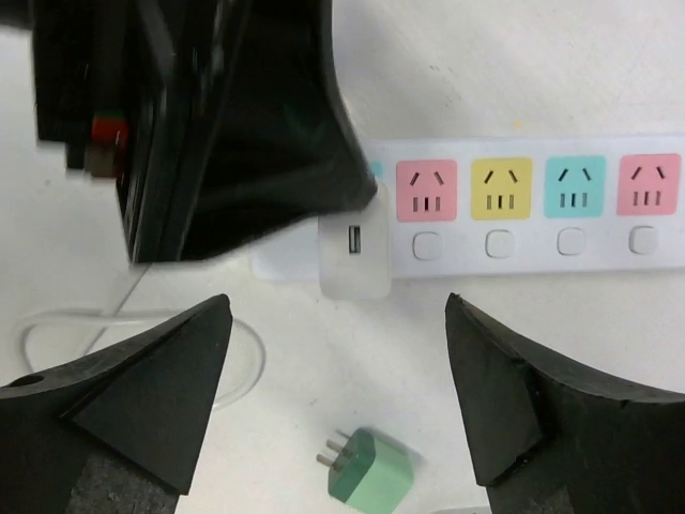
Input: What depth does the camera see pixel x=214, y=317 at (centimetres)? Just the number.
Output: 13.4
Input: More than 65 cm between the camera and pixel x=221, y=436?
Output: no
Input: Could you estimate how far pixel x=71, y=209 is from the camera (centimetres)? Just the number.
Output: 26.4
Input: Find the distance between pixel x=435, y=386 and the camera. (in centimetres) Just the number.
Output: 28.6
